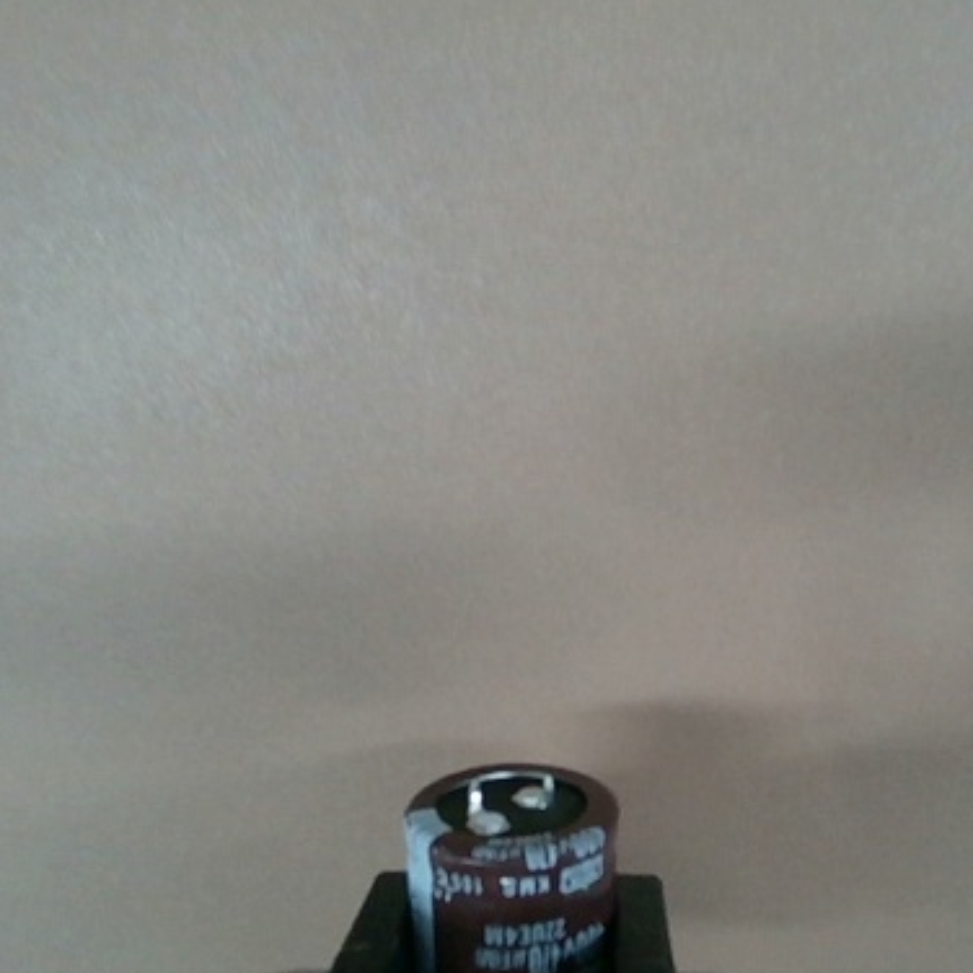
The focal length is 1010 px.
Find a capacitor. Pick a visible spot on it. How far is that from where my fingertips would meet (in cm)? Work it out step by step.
Where the fingertips would meet: pixel (514, 967), depth ≈ 16.4 cm
Capacitor: pixel (513, 837), depth ≈ 13.1 cm
Ahead = object depth − fingertip depth = 13.1 − 16.4 = -3.3 cm
Right of the fingertips ≈ 0.2 cm
Down from the fingertips ≈ -3.0 cm
Straight-line distance = √(ahead² + right² + down²) = √((-3.3)² + 0.2² + (-3.0)²) = 4.5 cm
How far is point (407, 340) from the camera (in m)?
0.18
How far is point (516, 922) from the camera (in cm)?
13.0
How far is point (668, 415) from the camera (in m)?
0.17
